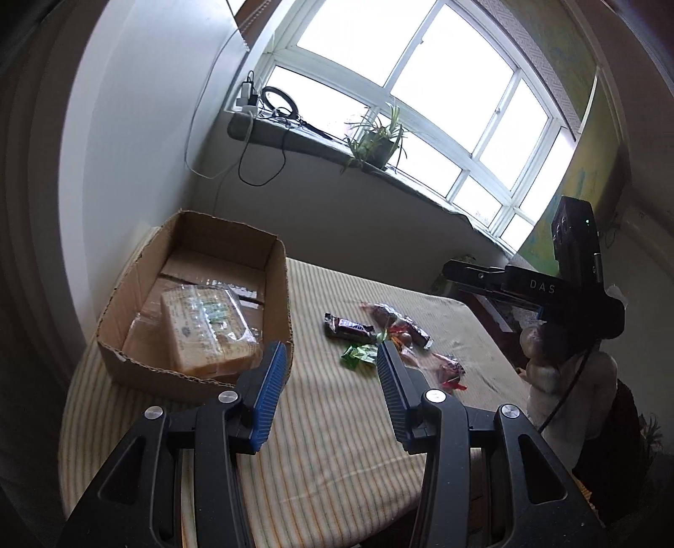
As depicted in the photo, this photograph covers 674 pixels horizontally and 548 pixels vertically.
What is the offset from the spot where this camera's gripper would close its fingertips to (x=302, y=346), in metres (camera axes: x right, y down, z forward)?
(-0.038, 0.050, 0.193)

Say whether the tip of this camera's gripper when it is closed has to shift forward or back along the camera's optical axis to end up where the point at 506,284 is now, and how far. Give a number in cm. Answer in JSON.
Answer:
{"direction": "forward", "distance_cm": 2.4}

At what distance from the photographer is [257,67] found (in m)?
0.982

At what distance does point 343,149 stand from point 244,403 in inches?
34.24

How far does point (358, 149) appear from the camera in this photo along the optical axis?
72.4 cm

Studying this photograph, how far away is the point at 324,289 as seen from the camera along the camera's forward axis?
0.451m

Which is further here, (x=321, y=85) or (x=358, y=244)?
(x=321, y=85)

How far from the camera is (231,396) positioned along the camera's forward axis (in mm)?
76

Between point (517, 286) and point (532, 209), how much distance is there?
8.088ft

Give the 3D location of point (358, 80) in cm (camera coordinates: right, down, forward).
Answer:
(15.3, -116.0, 117.3)

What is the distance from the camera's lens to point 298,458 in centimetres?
19.8

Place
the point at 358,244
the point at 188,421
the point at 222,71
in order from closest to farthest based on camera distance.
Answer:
the point at 188,421 < the point at 222,71 < the point at 358,244

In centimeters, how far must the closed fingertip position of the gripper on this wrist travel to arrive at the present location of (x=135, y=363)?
14.3

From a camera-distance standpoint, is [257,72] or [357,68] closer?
[257,72]

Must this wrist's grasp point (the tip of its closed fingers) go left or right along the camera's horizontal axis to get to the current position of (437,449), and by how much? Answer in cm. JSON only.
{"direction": "right", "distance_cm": 2.8}

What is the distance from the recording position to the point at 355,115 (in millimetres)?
1333

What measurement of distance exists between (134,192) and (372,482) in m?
0.437

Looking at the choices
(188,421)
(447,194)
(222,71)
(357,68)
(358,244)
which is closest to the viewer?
(188,421)

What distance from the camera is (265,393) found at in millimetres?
83

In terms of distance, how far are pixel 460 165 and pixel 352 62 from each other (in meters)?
1.076

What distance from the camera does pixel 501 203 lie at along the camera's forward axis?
6.297 feet

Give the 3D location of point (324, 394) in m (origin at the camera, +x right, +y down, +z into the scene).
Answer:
(-0.008, 0.130, 0.274)

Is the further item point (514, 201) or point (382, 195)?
point (514, 201)

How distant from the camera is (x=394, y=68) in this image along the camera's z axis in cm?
115.6

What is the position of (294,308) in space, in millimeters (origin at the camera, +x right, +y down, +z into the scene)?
(-55, 42, 374)

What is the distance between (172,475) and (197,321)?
0.198 meters

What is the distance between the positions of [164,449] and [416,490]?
0.277m
